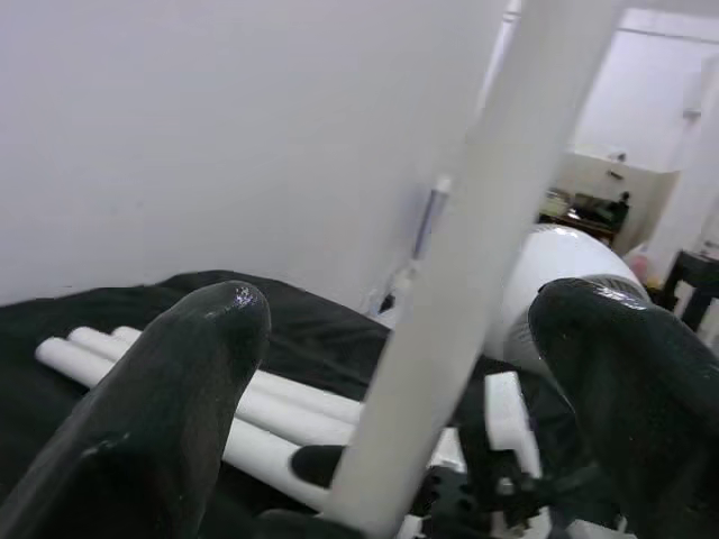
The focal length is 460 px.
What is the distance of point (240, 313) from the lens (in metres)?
0.08

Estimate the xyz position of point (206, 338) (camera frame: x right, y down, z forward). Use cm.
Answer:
(-2.5, 1.1, 7.2)

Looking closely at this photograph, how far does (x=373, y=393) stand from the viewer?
151mm

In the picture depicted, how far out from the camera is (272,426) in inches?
15.36

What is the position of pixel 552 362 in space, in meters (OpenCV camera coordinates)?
(0.037, 0.019, 0.090)

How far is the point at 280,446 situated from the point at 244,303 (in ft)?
1.00

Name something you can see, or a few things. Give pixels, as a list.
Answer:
- held leg (472, 258)

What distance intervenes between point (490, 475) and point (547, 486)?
3.0 centimetres

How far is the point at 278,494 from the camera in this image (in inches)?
13.52

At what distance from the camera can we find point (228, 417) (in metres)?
0.08

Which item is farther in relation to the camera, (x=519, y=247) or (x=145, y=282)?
(x=145, y=282)

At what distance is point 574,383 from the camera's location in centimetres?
8.3

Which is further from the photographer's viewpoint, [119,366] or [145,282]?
[145,282]

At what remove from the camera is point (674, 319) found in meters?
0.07

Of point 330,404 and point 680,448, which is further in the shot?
point 330,404

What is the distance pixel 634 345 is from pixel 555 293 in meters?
0.02

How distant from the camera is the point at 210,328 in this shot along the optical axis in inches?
2.93

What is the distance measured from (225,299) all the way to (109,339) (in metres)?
0.46
